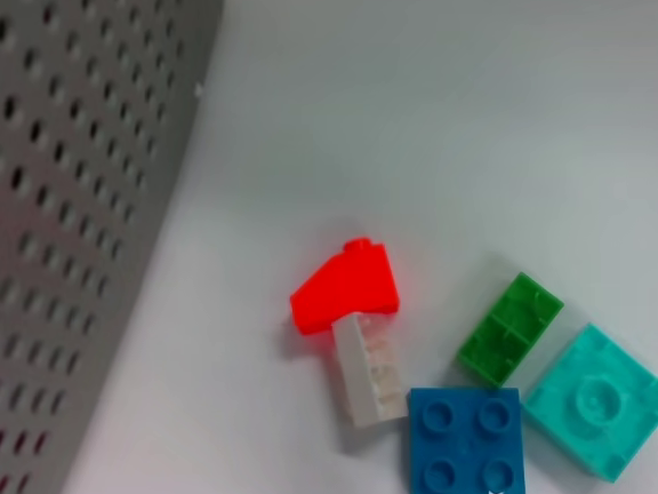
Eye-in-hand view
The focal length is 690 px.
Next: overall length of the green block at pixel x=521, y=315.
That's around 0.032 m.
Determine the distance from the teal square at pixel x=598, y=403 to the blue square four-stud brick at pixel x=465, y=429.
Roughly 0.038 m.
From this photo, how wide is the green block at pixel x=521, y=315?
That'd be about 0.015 m.
